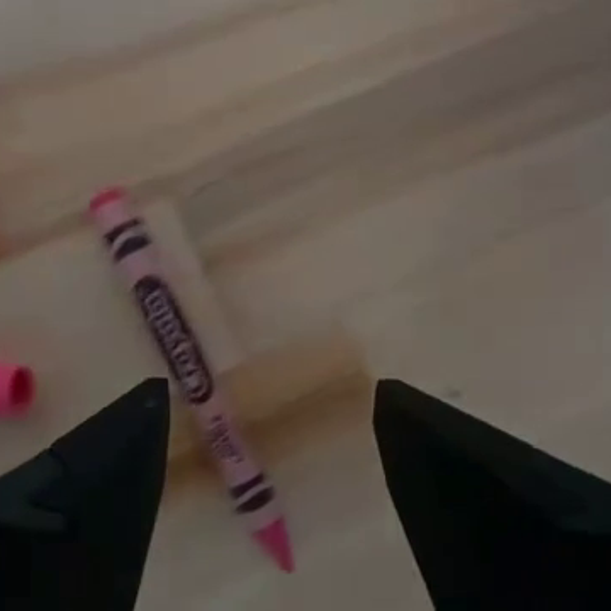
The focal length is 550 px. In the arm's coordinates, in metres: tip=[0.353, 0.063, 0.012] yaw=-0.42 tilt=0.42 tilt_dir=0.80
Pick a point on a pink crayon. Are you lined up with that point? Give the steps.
Pink crayon: at (185, 347)
Going straight down, the gripper lands at: (258, 396)
Error right in the image ≈ -0.017 m
Error up in the image ≈ 0.011 m
Image right, in the arm's axes = (cos(yaw), sin(yaw)) = (cos(-0.42), sin(-0.42)) = (0.913, -0.408)
Image up, in the arm's axes = (-sin(yaw), cos(yaw)) = (0.408, 0.913)
Move = error right × image right + error up × image up = -0.017 × (0.913, -0.408) + 0.011 × (0.408, 0.913) = (-0.011, 0.017) m
New position = tip + move = (0.353, 0.063) + (-0.011, 0.017) = (0.342, 0.080) m
Length of the move = √((-0.011)² + 0.017²) = 0.02025 m
Lined up (within 0.02 m)? 0.02025 ≥ 0.02, so no
